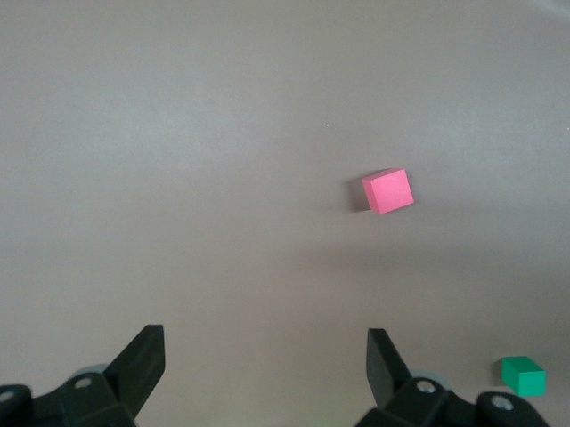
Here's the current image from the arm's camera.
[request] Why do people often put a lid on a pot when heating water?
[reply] A lid keeps the heat in, so the water boils sooner.
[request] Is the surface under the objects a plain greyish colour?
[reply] Yes, it's plain and greyish
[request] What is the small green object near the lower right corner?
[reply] It is a small green block shaped like a cube.
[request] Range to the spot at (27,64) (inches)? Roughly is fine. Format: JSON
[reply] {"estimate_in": 23}
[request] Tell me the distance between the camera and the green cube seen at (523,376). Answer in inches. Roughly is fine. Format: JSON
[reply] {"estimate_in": 25}
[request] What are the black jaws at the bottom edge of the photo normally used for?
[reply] Gripping and picking things up
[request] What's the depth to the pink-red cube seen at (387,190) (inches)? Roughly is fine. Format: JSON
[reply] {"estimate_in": 22}
